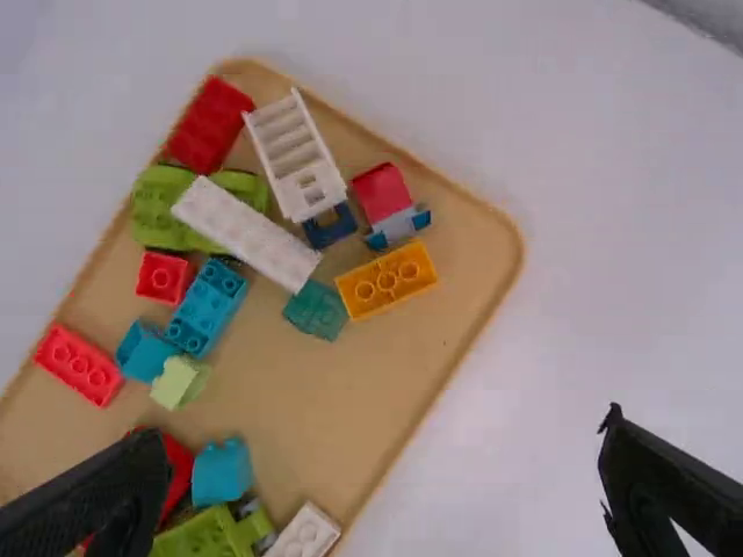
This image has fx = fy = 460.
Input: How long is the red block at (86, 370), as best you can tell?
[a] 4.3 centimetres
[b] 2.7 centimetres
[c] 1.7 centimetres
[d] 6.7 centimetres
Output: d
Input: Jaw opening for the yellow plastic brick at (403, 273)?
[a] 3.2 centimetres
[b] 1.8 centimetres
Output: a
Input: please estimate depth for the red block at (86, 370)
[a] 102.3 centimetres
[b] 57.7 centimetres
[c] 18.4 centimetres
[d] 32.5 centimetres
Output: d
